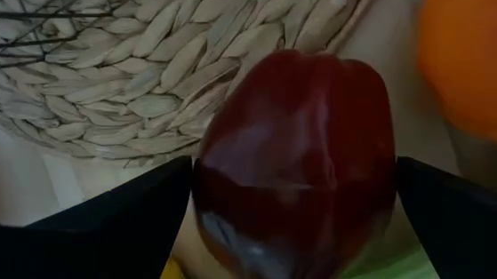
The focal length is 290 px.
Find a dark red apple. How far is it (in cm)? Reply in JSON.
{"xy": [292, 159], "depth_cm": 8.6}
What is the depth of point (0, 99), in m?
0.194
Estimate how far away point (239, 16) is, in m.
0.147
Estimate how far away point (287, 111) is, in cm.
9.0
